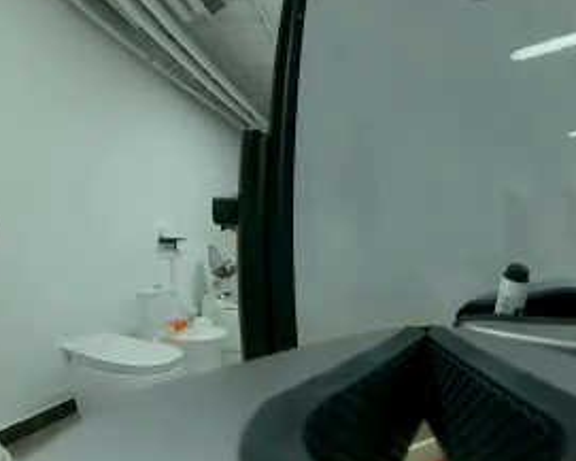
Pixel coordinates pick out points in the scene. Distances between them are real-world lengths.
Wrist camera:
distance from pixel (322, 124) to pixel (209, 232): 346.7 centimetres.
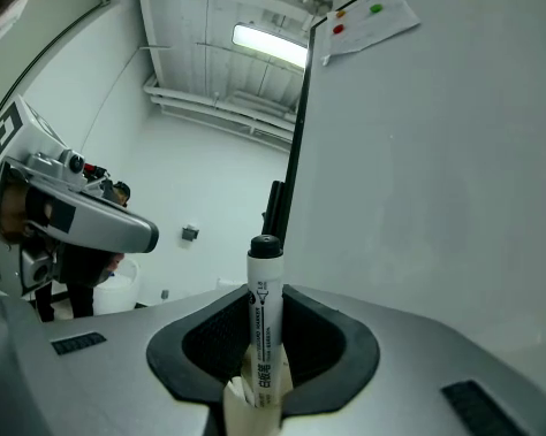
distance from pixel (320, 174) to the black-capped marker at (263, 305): 17.8 centimetres.
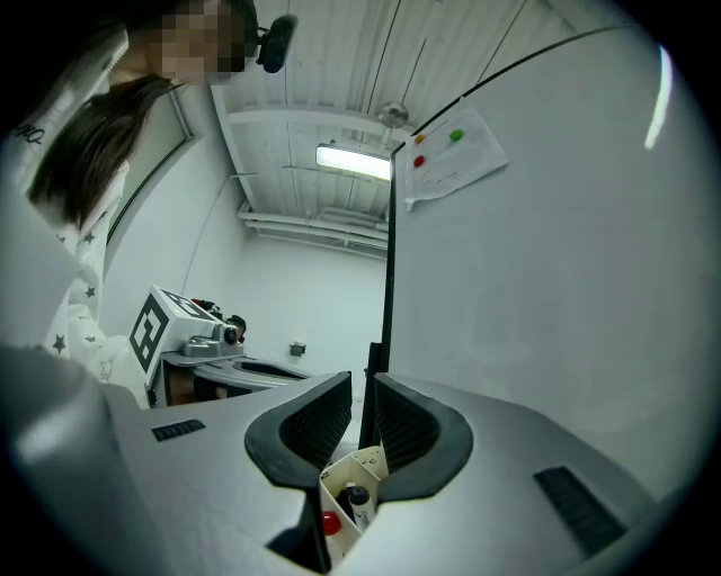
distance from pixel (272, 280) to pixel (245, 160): 148.3 centimetres.
